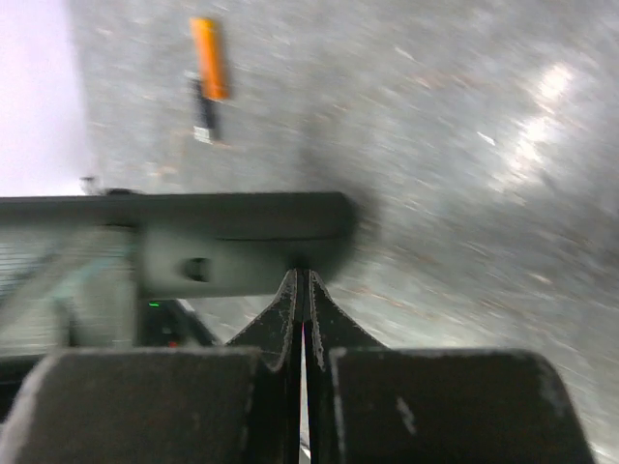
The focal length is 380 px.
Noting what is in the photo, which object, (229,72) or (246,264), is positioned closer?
(246,264)

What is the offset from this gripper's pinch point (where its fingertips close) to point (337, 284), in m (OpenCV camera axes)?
(0.017, 0.008, 0.042)

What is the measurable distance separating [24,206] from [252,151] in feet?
0.376

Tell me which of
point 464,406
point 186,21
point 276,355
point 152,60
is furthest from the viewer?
point 152,60

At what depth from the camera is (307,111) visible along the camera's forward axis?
0.575 ft

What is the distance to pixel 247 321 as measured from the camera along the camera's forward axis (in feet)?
0.308

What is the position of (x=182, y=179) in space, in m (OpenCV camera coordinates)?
(-0.101, -0.043, 0.303)

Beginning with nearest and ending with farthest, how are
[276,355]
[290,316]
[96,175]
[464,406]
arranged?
[464,406], [276,355], [290,316], [96,175]

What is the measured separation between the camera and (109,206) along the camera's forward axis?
138mm

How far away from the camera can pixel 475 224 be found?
0.128m

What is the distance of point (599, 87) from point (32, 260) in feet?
0.590

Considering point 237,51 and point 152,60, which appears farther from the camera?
point 152,60

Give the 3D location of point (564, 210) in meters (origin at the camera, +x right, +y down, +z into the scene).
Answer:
(0.073, -0.006, 0.107)

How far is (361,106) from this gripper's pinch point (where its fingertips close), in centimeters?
7.3

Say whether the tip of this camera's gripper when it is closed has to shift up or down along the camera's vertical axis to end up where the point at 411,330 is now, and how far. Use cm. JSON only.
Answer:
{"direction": "down", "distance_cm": 2.4}

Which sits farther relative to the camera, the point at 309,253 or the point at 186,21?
the point at 186,21

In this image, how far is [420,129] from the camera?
13.4 cm

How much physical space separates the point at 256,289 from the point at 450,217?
7.7 cm

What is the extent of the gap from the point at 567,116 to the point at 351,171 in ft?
0.268

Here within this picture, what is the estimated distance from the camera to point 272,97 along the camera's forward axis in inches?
7.54

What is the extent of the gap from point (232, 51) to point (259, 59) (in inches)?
1.01

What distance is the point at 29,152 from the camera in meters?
0.509

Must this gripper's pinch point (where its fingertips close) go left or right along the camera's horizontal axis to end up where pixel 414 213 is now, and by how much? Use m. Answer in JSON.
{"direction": "right", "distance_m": 0.043}

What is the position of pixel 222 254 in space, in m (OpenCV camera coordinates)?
(-0.031, 0.008, 0.141)

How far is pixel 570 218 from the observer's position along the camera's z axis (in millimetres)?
106

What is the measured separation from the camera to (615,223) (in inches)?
3.89

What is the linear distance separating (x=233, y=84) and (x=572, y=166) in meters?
0.173
